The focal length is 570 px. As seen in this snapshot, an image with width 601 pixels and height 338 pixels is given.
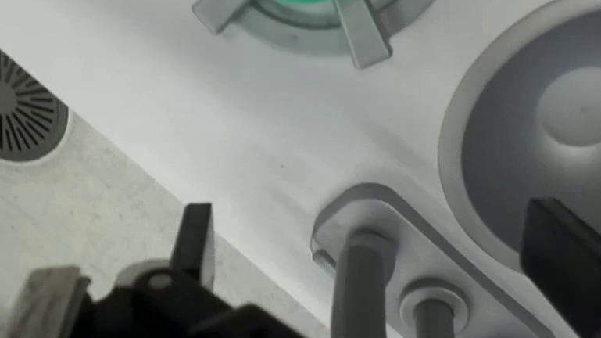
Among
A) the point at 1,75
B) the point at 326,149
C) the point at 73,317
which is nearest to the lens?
the point at 73,317

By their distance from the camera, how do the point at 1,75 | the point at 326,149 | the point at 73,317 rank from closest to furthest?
1. the point at 73,317
2. the point at 326,149
3. the point at 1,75

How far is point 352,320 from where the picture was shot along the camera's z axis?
28.5 cm

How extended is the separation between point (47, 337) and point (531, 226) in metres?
0.126

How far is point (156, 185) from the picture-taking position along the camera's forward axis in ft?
3.815

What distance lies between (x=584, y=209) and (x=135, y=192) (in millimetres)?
991

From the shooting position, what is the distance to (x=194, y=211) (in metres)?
0.147

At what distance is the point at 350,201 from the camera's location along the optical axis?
1.107ft

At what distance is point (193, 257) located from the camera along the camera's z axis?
12.6 cm

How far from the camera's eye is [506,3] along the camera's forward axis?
1.011 feet

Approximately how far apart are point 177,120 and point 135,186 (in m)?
0.844

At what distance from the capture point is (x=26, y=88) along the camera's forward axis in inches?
44.29

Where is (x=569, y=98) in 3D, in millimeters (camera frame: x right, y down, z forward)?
(146, -38, 321)

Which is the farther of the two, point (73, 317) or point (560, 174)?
point (560, 174)

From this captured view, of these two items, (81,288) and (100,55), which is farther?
(100,55)

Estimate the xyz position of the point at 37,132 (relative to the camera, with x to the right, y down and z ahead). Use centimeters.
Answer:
(-54.4, -7.5, 116.1)

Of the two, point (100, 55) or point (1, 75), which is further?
point (1, 75)

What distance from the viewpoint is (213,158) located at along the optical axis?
0.379 metres

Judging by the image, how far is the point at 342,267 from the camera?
31.9 cm

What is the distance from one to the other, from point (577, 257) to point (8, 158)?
1.273m

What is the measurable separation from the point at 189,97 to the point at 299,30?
0.088m

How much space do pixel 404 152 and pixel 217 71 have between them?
12.6cm

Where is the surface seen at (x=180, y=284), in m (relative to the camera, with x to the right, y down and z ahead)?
(-0.024, 0.023, 0.113)
